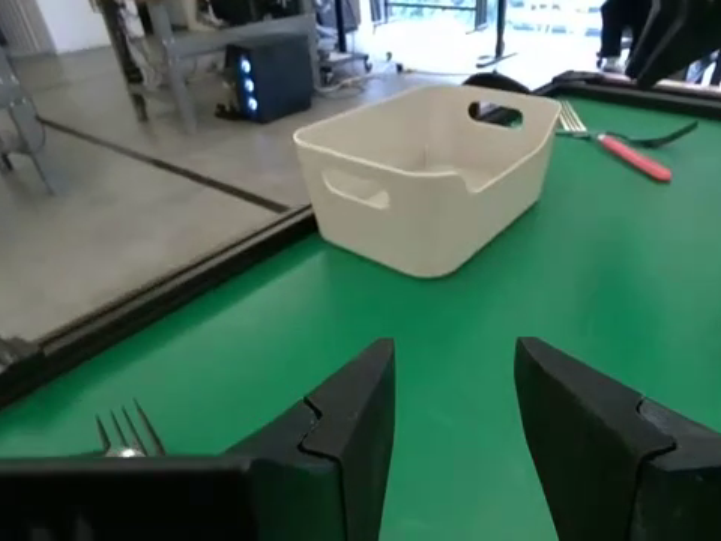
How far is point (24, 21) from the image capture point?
4979 mm

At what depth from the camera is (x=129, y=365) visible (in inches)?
11.50

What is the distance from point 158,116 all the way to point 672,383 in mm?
4095

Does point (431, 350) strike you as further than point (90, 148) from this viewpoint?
No

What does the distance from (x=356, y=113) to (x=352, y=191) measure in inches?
3.47

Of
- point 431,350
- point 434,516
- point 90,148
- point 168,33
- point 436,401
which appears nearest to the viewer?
point 434,516

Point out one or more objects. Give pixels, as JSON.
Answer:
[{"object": "white bin", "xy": [428, 172]}]

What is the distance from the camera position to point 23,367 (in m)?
0.28

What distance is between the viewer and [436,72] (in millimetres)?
4228

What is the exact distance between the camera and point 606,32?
380.6 cm

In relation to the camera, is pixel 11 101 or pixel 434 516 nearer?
pixel 434 516

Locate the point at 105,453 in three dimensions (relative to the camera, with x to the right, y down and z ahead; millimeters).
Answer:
(-120, 87, 242)

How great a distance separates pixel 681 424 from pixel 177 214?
251.8 cm

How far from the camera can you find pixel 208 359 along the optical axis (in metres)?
0.29

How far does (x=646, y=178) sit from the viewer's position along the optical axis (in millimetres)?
446

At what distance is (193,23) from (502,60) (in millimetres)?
2556

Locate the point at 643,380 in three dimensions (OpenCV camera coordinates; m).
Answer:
(0.152, 0.059, 0.245)

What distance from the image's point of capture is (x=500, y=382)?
0.837 ft
